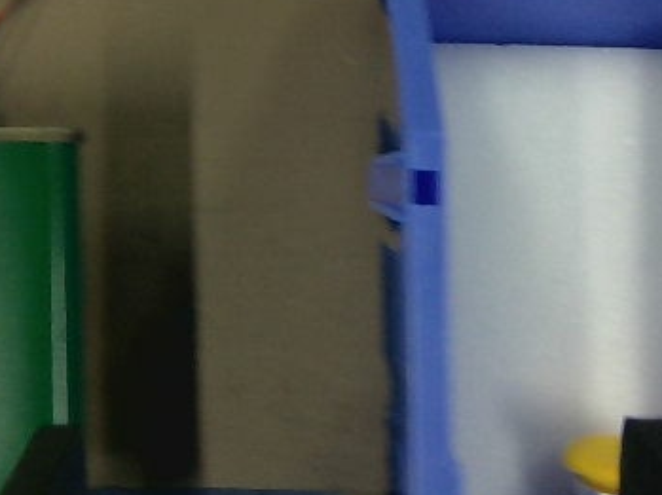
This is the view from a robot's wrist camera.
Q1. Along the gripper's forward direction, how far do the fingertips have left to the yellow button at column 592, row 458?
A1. About 177mm

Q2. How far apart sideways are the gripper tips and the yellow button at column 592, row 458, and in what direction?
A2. 109mm right

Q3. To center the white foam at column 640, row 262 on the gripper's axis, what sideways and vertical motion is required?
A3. 135mm right / 22mm down

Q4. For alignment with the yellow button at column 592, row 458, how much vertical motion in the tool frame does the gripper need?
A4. 93mm down

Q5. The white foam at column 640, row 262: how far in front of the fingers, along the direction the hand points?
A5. About 204mm

